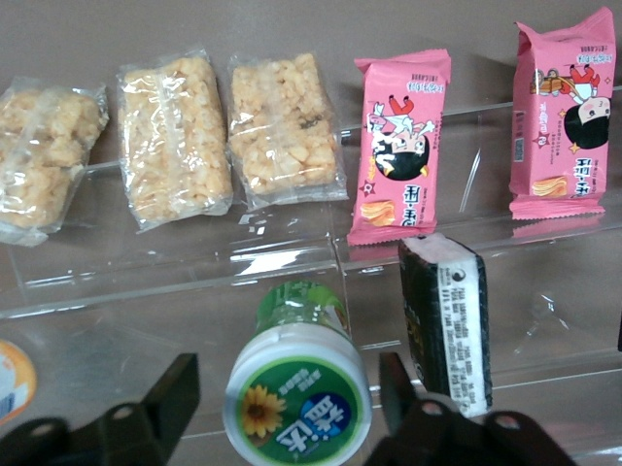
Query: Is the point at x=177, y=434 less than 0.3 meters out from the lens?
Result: yes
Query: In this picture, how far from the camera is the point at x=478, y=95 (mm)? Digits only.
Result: 283
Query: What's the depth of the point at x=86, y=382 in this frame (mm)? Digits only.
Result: 275
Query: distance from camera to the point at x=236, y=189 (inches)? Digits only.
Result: 10.8
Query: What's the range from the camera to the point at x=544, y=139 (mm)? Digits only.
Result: 224
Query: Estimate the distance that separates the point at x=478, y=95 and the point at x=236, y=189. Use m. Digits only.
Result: 0.196
